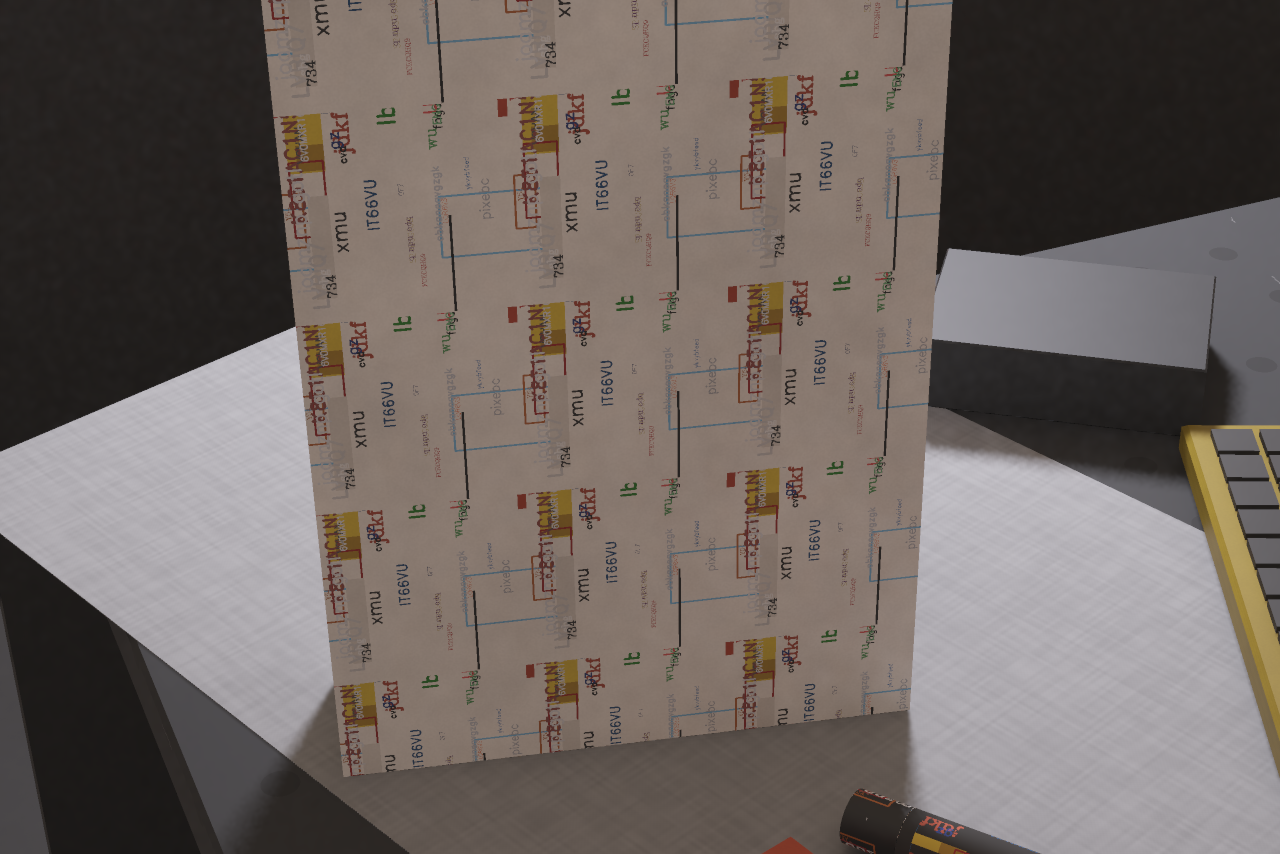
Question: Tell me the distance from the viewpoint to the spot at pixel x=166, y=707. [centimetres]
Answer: 79.6

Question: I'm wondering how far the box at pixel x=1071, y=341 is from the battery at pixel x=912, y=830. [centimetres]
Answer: 29.1

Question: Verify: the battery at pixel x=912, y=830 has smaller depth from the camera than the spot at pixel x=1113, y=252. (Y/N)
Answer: Y.

